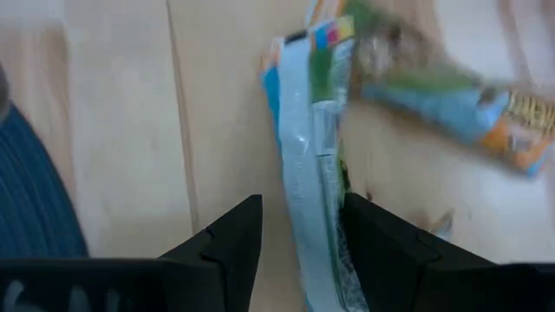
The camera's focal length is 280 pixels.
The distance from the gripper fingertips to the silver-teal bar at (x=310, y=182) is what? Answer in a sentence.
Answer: Measured at the fingertips, my distance to the silver-teal bar at (x=310, y=182) is 1.6cm.
